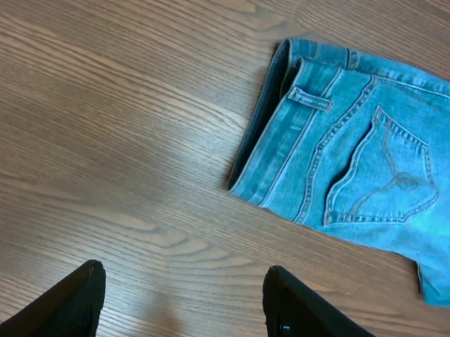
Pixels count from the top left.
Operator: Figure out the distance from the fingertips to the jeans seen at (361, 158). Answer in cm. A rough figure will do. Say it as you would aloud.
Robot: thirty-one centimetres
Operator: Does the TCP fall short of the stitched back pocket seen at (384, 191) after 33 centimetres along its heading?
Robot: no
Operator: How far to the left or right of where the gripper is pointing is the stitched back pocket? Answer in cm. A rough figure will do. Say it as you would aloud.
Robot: right twenty-three centimetres
